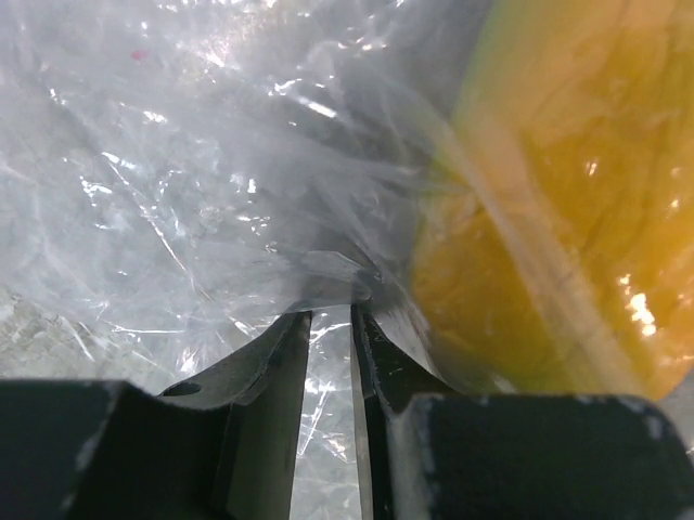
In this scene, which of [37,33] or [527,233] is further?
[527,233]

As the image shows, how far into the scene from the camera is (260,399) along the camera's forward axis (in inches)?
2.81

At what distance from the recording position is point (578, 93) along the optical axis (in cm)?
11.0

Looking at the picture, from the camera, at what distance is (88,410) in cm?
3.3

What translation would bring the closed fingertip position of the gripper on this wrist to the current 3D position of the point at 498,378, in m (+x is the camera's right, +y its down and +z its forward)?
(0.068, 0.029, 0.022)

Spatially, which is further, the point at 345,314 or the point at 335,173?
the point at 345,314

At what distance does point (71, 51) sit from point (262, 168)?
5.7 cm

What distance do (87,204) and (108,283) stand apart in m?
0.031

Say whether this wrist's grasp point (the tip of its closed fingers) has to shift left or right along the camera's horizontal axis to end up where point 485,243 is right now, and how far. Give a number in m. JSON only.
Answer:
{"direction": "right", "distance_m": 0.051}

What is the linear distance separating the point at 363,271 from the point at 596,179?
76mm

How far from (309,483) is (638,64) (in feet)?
0.711

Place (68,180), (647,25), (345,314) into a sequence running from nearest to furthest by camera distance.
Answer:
(647,25)
(68,180)
(345,314)

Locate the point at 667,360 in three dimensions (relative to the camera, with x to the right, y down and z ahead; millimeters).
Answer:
(120, 36, 157)

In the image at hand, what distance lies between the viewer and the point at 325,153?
0.398ft

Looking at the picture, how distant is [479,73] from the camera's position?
10.8 cm

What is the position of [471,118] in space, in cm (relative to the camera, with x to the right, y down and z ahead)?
(3.4, -3.9, 11.5)

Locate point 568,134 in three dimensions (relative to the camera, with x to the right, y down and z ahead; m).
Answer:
(0.061, -0.035, 0.116)

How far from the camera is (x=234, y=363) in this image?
0.296 ft

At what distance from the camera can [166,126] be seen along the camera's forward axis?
0.119 meters

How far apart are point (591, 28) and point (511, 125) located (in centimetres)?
2.7

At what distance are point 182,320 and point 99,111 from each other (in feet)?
0.252

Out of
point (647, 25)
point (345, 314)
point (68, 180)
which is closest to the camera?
point (647, 25)

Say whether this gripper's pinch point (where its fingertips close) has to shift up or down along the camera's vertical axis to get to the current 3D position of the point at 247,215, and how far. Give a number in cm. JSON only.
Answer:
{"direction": "up", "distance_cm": 3.3}

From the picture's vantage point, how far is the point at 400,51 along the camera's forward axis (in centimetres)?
10.6

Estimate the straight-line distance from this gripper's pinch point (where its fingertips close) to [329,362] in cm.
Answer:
2.8

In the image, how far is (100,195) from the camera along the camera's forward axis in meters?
0.132

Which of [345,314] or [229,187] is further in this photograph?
[345,314]
